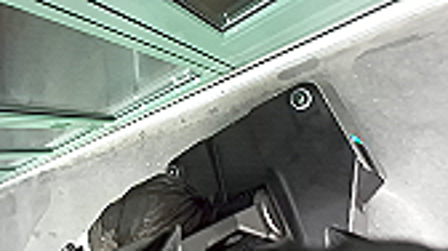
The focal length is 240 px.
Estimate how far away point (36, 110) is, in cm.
116.2
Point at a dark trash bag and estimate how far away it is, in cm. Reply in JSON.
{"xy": [161, 204], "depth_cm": 52.8}
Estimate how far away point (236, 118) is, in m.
1.050
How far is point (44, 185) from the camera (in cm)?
219.8
